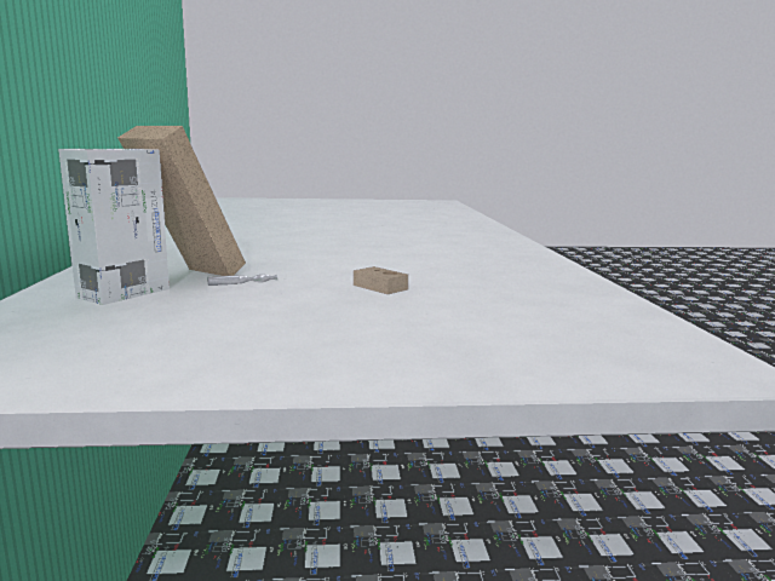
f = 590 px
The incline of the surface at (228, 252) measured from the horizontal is 90°.
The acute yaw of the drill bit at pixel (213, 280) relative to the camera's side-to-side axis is 20°.
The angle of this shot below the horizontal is 14°.
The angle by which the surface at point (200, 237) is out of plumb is 28°.
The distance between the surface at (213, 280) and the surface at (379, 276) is 0.215 m.
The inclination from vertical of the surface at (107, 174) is 0°.
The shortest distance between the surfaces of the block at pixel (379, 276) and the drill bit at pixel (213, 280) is 0.102 m.
